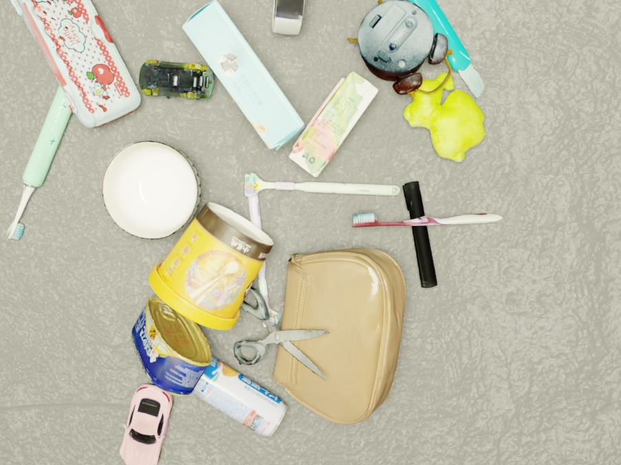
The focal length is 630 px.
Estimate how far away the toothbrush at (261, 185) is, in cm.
76.8
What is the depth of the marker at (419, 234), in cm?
77.1
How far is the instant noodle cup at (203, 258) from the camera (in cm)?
74.7
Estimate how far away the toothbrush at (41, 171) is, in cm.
79.6
